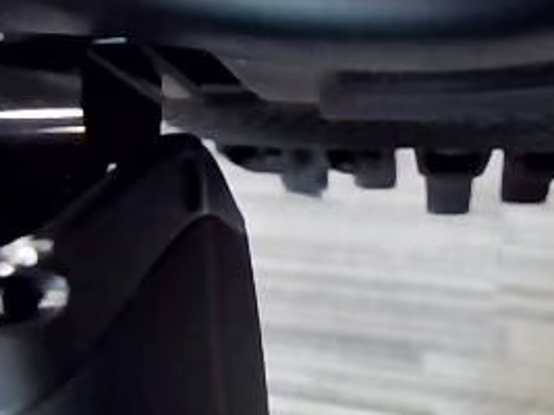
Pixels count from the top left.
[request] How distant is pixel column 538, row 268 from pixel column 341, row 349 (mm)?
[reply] 227
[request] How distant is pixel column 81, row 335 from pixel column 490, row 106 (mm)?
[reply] 46
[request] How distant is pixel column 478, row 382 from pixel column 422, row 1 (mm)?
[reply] 641
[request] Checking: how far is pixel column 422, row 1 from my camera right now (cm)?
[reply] 5.1
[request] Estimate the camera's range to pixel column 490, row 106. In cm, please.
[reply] 6.5
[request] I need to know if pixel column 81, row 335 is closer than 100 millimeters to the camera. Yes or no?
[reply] Yes.
